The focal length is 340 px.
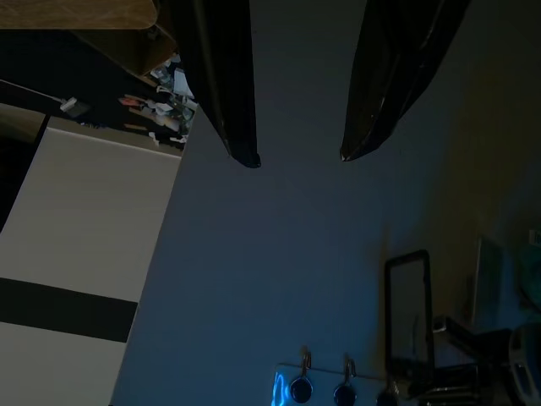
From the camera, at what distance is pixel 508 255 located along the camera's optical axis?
434 millimetres

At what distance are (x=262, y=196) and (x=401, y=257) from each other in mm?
177

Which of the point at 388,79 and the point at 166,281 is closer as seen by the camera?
the point at 388,79

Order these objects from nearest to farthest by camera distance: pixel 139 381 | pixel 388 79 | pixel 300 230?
pixel 388 79, pixel 139 381, pixel 300 230

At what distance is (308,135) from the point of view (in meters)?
0.411

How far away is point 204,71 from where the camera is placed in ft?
0.241

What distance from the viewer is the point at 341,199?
405 millimetres

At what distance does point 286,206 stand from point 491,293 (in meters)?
0.279

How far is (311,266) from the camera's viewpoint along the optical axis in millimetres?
380

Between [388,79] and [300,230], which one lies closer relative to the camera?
[388,79]

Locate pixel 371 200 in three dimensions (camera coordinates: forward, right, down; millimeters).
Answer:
(412, 122, -9)

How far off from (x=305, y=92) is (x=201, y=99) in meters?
0.361

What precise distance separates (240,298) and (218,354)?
59mm

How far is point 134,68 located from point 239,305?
118.0 cm

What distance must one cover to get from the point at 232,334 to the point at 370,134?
30.5 centimetres

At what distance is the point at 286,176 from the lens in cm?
39.6

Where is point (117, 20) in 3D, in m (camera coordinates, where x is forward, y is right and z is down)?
(0.303, -0.139, -0.168)

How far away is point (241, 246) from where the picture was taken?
36.9 cm

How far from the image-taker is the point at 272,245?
0.377 meters

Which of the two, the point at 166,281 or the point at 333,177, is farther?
the point at 333,177

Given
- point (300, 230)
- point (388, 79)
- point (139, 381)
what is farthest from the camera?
point (300, 230)

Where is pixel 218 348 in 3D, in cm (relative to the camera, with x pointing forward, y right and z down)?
(34.2, -5.4, 14.3)

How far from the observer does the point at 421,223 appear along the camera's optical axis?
1.373ft
